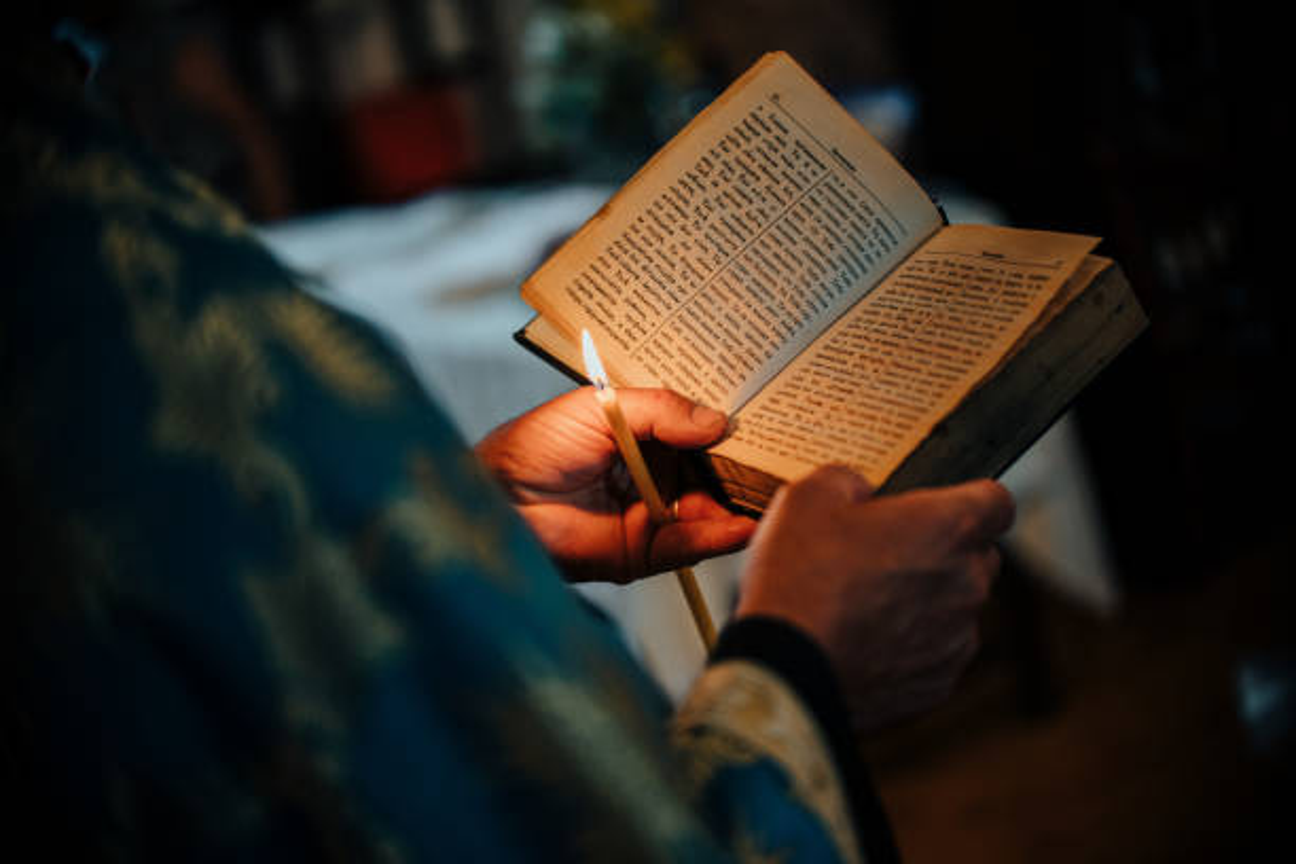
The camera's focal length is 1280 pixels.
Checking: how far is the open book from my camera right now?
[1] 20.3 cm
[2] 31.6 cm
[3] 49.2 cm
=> 3
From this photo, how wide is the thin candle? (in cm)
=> 0.6 cm
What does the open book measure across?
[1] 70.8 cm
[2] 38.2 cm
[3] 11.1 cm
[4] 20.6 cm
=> 4
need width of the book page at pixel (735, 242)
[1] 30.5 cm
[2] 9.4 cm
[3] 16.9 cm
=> 2
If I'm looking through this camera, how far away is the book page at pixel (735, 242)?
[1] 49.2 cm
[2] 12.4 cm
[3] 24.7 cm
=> 1
